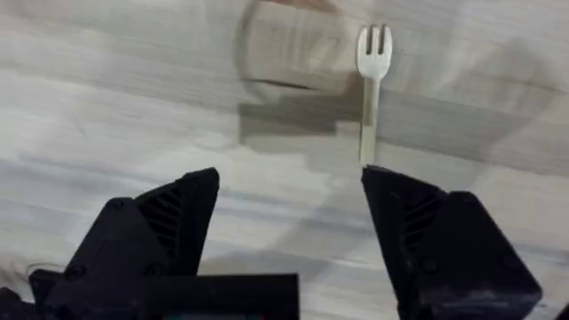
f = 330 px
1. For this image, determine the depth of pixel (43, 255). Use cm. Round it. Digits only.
38
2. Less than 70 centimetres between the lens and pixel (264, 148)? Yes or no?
Yes.
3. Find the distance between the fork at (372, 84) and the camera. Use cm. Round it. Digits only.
25
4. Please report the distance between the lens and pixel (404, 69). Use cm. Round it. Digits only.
25
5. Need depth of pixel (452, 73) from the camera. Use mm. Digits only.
248
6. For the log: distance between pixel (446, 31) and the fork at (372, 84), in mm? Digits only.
63
